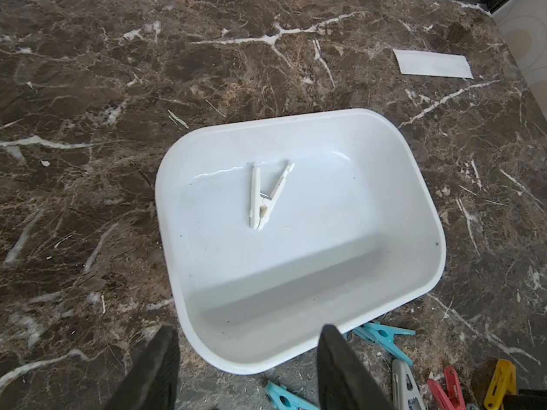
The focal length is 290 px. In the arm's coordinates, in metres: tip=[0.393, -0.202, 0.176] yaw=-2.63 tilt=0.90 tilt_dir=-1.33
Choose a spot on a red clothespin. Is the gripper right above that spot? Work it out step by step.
Red clothespin: pixel (454, 408)
Where the gripper would land: (196, 324)
Error right in the image ≈ 0.260 m
Error up in the image ≈ -0.076 m
Image right, in the arm's axes = (cos(yaw), sin(yaw)) = (cos(-2.63), sin(-2.63)) = (-0.872, -0.490)
Image up, in the arm's axes = (-sin(yaw), cos(yaw)) = (0.490, -0.872)
Move = error right × image right + error up × image up = 0.260 × (-0.872, -0.490) + (-0.076) × (0.490, -0.872) = (-0.264, -0.061) m
Goal = tip + move = (0.393, -0.202) + (-0.264, -0.061) = (0.129, -0.263) m
Distance to move = √((-0.264)² + (-0.061)²) = 0.271 m
Lined up (within 0.02 m)? 0.271 ≥ 0.02, so no
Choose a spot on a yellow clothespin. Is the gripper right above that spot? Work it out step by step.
Yellow clothespin: pixel (503, 382)
Where the gripper would land: (196, 324)
Error right in the image ≈ 0.336 m
Error up in the image ≈ -0.061 m
Image right, in the arm's axes = (cos(yaw), sin(yaw)) = (cos(-2.63), sin(-2.63)) = (-0.872, -0.490)
Image up, in the arm's axes = (-sin(yaw), cos(yaw)) = (0.490, -0.872)
Move = error right × image right + error up × image up = 0.336 × (-0.872, -0.490) + (-0.061) × (0.490, -0.872) = (-0.323, -0.111) m
Goal = tip + move = (0.393, -0.202) + (-0.323, -0.111) = (0.070, -0.313) m
Distance to move = √((-0.323)² + (-0.111)²) = 0.342 m
Lined up (within 0.02 m)? 0.342 ≥ 0.02, so no
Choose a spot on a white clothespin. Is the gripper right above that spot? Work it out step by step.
White clothespin: pixel (263, 203)
Where the gripper would land: (196, 324)
Error right in the image ≈ 0.064 m
Error up in the image ≈ 0.093 m
Image right, in the arm's axes = (cos(yaw), sin(yaw)) = (cos(-2.63), sin(-2.63)) = (-0.872, -0.490)
Image up, in the arm's axes = (-sin(yaw), cos(yaw)) = (0.490, -0.872)
Move = error right × image right + error up × image up = 0.064 × (-0.872, -0.490) + 0.093 × (0.490, -0.872) = (-0.010, -0.112) m
Goal = tip + move = (0.393, -0.202) + (-0.010, -0.112) = (0.383, -0.314) m
Distance to move = √((-0.010)² + (-0.112)²) = 0.112 m
Lined up (within 0.02 m)? 0.112 ≥ 0.02, so no
